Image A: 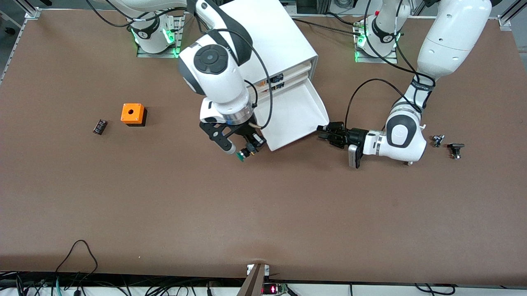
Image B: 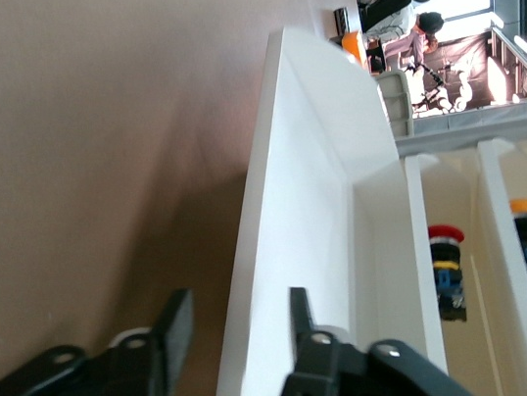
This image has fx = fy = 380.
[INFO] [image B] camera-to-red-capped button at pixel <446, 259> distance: 32.8cm
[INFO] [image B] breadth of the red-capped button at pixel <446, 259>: 2.3cm
